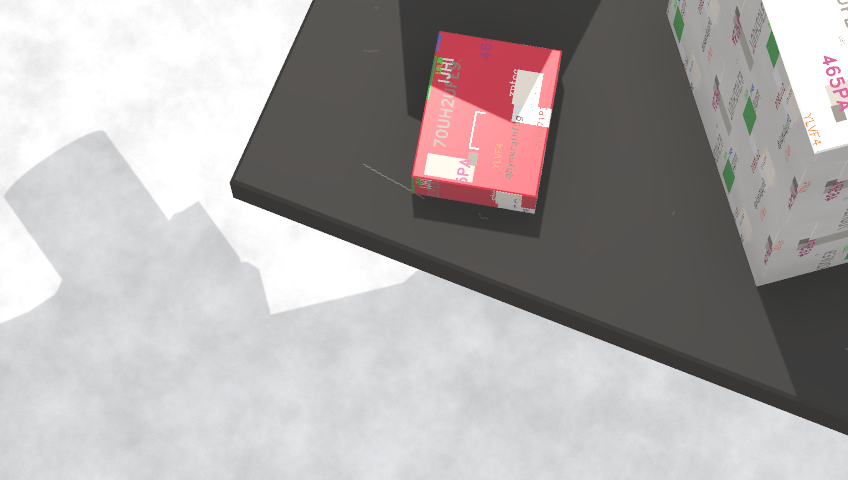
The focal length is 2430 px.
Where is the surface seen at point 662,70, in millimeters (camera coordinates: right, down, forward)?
(127, -90, 1293)

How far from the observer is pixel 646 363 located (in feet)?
7.21

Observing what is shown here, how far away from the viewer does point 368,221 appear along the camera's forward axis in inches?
49.93

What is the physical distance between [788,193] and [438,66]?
0.725ft

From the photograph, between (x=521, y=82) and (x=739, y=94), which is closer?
(x=739, y=94)

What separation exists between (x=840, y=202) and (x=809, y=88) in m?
0.09

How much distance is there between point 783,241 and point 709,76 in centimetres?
10.2

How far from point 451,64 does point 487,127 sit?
0.04 meters

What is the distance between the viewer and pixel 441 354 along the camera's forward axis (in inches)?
86.60

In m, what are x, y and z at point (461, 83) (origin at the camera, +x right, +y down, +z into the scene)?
(0.019, -0.081, 1.262)

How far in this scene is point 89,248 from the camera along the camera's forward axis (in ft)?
7.32

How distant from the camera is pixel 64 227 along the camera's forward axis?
223.8 centimetres

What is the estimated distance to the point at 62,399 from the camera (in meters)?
2.19

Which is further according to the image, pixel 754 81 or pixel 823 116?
pixel 754 81

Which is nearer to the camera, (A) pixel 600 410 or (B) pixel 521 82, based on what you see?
(B) pixel 521 82

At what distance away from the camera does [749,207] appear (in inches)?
48.16

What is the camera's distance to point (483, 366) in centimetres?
219.6

